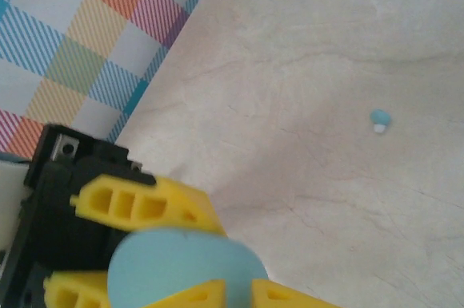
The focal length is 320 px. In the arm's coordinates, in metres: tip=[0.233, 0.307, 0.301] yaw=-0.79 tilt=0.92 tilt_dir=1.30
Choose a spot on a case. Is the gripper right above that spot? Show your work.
Case: pixel (172, 264)
Where the gripper would land: (253, 294)
Offset right in the image ≈ -0.026 m
Offset up in the image ≈ 0.010 m
Image right, in the arm's axes = (cos(yaw), sin(yaw)) = (cos(-0.79), sin(-0.79)) = (0.704, -0.710)
Image up, in the arm's axes = (-sin(yaw), cos(yaw)) = (0.710, 0.704)
Move = offset right · image right + offset up · image up = -0.026 · (0.704, -0.710) + 0.010 · (0.710, 0.704) = (-0.011, 0.025) m
Goal = tip + move = (0.233, 0.307) + (-0.011, 0.025) = (0.222, 0.332) m
Length of the move = √((-0.011)² + 0.025²) = 0.027 m
Lined up (within 0.02 m)? 0.027 ≥ 0.02, so no
